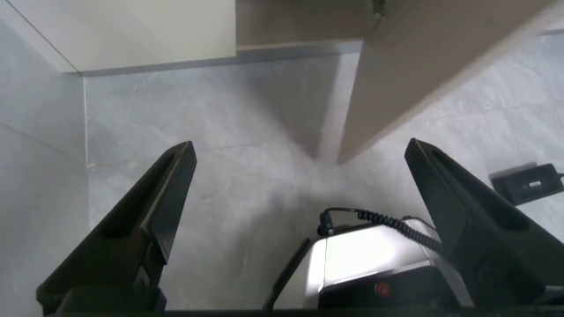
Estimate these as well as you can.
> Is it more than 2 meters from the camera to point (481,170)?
no
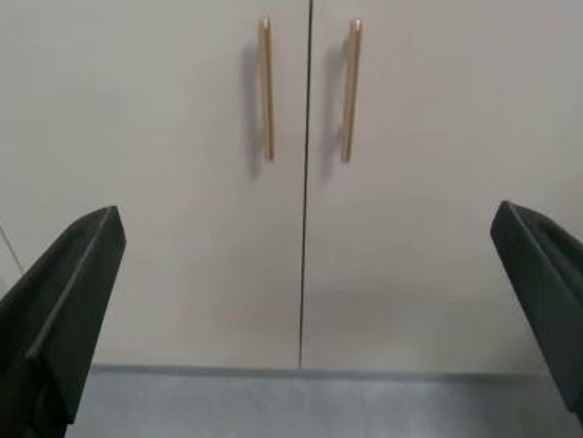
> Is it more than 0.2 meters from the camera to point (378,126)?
yes
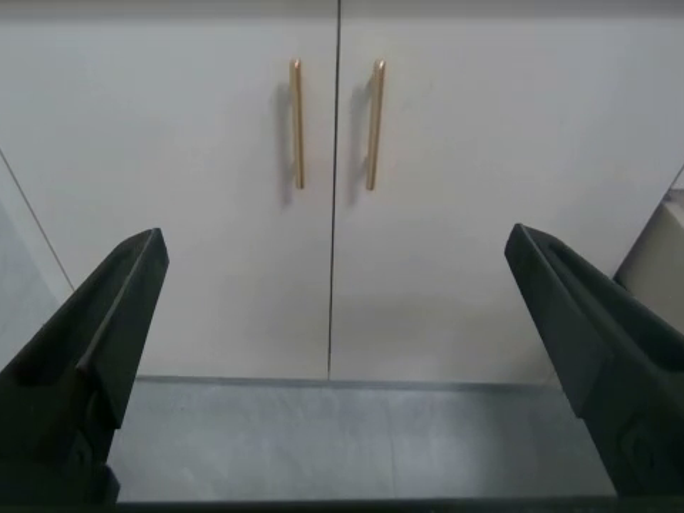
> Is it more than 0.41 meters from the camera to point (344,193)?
yes
